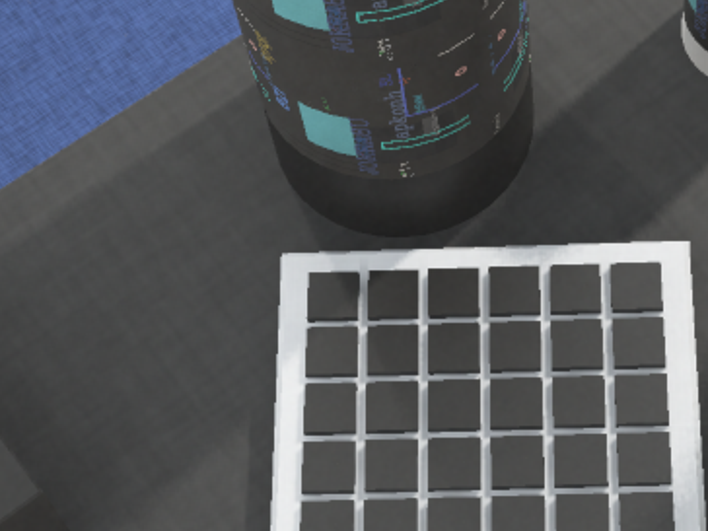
Input: What's the z-distance of the surface at [553, 67] from the camera?
(A) 1.277 metres (B) 0.708 metres
Output: (B) 0.708 metres
Input: need distance the surface at [528, 253] to the surface at [553, 67]
(A) 0.056 metres (B) 0.079 metres
Output: (B) 0.079 metres
Input: Tell me how far it is between the surface at [559, 265] and the surface at [465, 123].
(A) 0.027 metres (B) 0.058 metres
Output: (B) 0.058 metres
Input: What's the depth to the surface at [578, 391]?
(A) 0.172 metres (B) 0.331 metres (C) 0.637 metres
Output: (C) 0.637 metres
Input: The surface at [578, 391] to the surface at [646, 267], how far?
(A) 0.089 metres (B) 0.047 metres (C) 0.167 metres
Output: (B) 0.047 metres
Input: What is the depth value of the surface at [528, 253]?
(A) 0.306 metres (B) 0.663 metres
Output: (B) 0.663 metres
Input: Please report the distance between the lens and the surface at [465, 123].
(A) 1.128 metres (B) 0.200 metres (C) 0.633 metres (D) 0.355 metres
Output: (C) 0.633 metres
Input: i need the depth for the surface at [646, 267]
(A) 0.653 metres (B) 1.015 metres (C) 1.578 metres (D) 0.420 metres
Output: (A) 0.653 metres
